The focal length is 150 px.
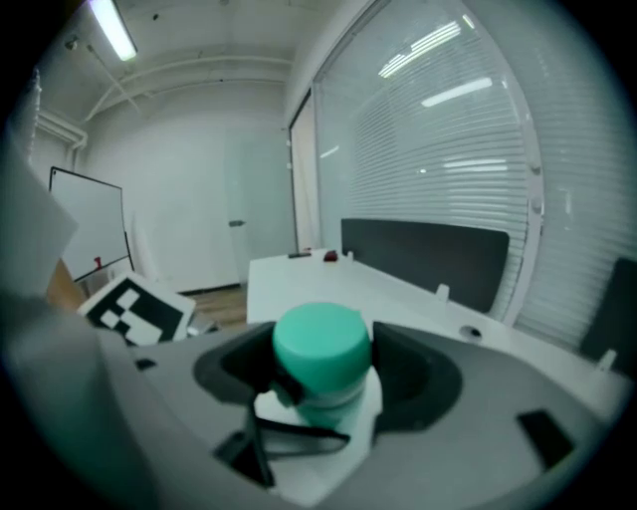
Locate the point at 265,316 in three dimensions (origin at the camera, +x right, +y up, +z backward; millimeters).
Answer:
(-171, -202, -423)

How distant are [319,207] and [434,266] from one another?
3.304 ft

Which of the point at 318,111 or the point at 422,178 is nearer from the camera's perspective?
the point at 422,178

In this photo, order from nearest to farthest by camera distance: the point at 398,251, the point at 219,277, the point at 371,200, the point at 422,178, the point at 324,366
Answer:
the point at 324,366
the point at 422,178
the point at 398,251
the point at 371,200
the point at 219,277

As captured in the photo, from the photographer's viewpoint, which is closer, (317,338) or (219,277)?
(317,338)

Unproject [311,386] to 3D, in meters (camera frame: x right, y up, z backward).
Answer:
(-0.005, -0.073, -0.064)

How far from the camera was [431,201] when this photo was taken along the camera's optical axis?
44.3 centimetres

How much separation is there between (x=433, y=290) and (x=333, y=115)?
1.213m

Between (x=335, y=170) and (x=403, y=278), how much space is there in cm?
80.6

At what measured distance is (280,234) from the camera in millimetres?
2134

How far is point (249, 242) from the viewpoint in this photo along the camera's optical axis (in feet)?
6.570

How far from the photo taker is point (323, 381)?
6.3 centimetres

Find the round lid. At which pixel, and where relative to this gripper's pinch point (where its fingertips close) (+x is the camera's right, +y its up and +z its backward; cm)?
[321,344], offset (0.8, 0.4, 3.6)

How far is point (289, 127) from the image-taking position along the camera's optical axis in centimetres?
177.1

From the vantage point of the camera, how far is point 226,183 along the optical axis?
1.736 metres

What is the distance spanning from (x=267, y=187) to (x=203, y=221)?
1068 millimetres

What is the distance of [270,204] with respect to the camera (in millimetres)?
1991

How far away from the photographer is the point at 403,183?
1.752 ft
